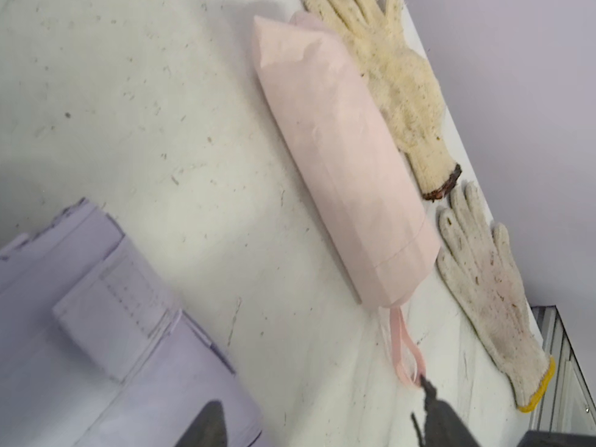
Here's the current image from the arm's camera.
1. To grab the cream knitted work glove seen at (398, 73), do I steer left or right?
right
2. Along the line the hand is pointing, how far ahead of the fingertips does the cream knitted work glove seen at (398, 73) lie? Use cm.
30.0
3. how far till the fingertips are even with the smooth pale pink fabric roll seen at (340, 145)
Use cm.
15.6
